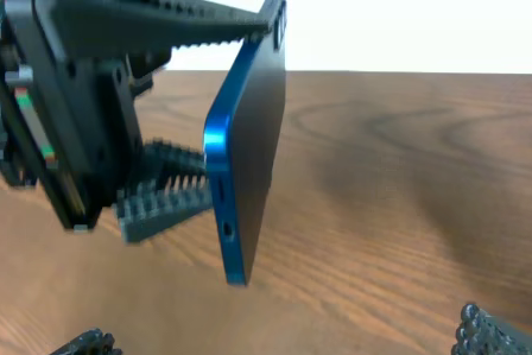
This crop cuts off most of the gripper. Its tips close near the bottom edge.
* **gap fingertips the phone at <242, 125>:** 2.7 inches
